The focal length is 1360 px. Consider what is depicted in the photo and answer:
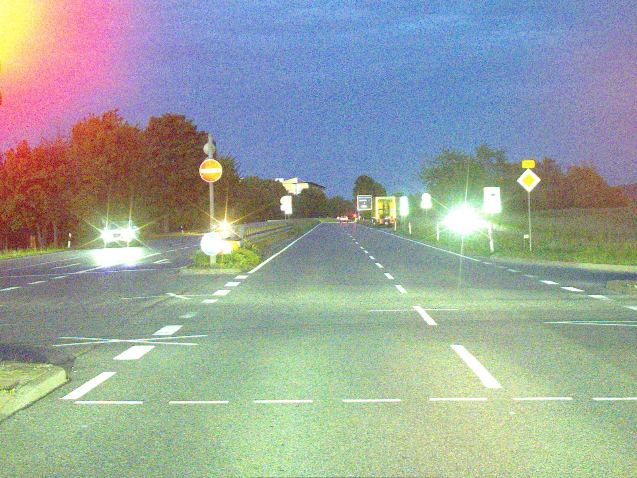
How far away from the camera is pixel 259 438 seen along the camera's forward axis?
30.8ft

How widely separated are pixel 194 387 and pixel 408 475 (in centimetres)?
441

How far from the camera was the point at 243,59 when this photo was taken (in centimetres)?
3618

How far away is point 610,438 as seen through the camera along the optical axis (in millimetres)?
9284

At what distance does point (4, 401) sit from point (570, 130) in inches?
1492

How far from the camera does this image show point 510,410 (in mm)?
10795

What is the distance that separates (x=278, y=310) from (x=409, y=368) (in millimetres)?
8513

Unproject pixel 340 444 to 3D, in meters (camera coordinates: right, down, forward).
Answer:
(0.15, 1.38, 9.22)

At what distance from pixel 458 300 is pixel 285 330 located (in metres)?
7.04

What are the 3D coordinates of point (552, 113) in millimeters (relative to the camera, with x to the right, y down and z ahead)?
(8031, -4279, 46651)

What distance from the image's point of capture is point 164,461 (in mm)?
8551

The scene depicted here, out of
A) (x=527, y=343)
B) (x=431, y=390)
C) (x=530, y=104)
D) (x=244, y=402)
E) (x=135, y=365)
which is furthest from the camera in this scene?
(x=530, y=104)

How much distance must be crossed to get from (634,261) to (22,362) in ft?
87.5

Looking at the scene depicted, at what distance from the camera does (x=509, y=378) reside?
1284cm

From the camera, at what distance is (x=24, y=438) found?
372 inches

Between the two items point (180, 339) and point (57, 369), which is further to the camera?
point (180, 339)

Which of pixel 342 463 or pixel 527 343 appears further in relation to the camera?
pixel 527 343

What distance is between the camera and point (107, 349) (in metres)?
15.7

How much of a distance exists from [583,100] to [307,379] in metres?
35.5

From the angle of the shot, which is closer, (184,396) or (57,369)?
(184,396)

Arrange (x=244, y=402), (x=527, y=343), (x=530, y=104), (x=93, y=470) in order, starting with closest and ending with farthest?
1. (x=93, y=470)
2. (x=244, y=402)
3. (x=527, y=343)
4. (x=530, y=104)

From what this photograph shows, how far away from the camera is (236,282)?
101 ft

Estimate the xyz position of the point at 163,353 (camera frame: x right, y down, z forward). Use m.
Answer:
(-1.75, 1.28, 15.43)
